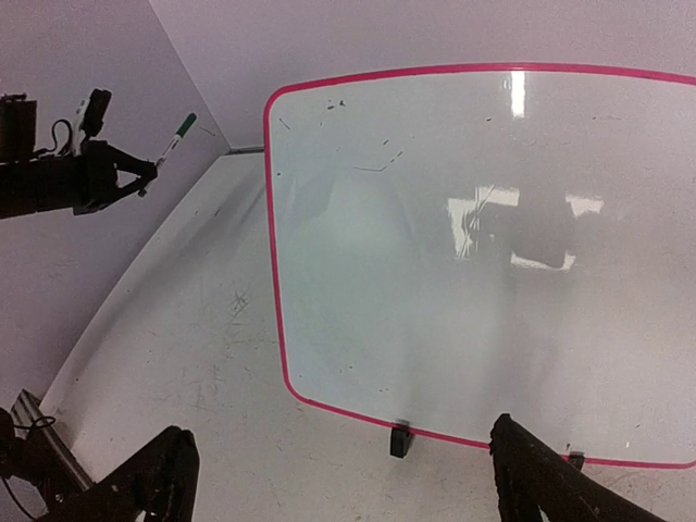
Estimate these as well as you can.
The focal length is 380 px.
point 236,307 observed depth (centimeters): 52
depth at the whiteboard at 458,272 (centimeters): 26
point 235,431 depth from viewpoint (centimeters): 39
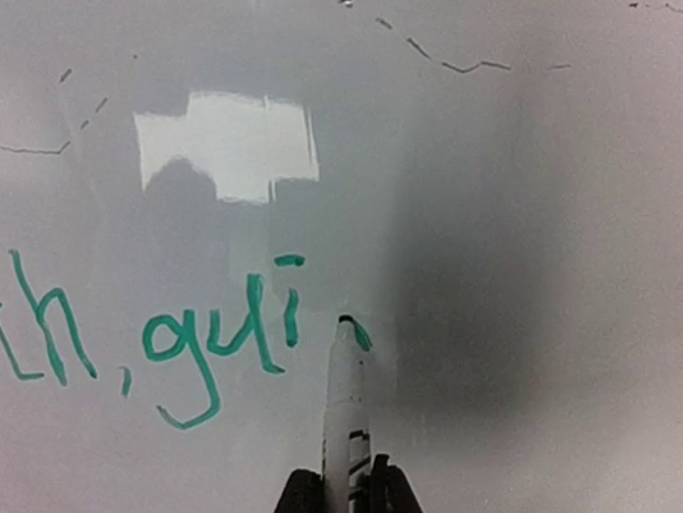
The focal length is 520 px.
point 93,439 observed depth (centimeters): 16
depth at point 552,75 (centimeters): 11
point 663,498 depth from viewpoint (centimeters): 16
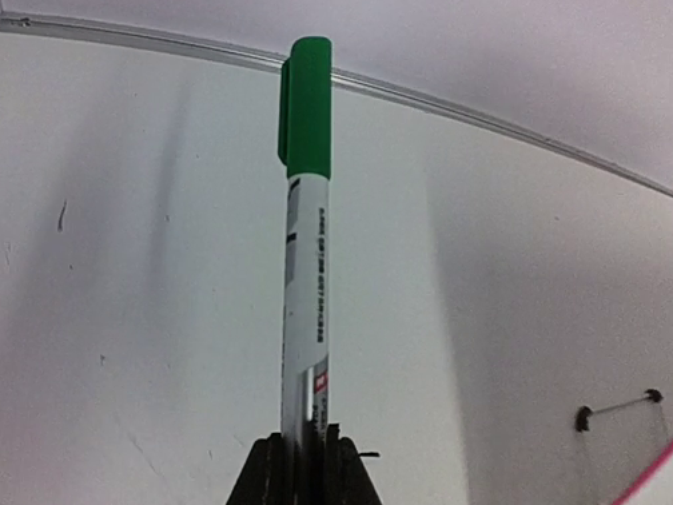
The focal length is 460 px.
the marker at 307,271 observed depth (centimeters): 10
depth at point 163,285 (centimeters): 31
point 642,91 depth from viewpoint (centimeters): 46
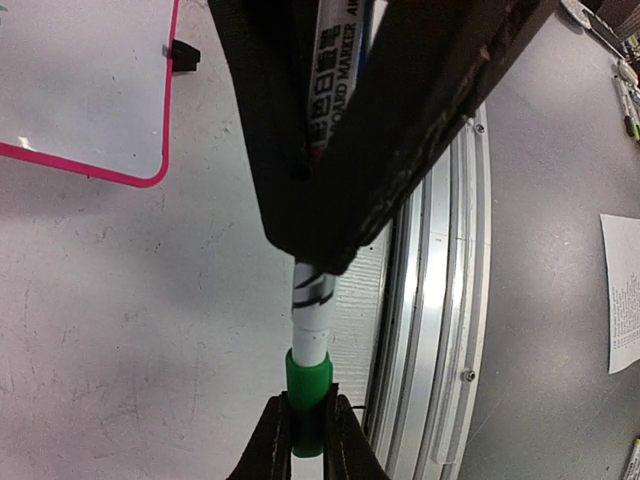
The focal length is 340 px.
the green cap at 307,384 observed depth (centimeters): 8
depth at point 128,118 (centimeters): 21
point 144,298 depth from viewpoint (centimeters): 24
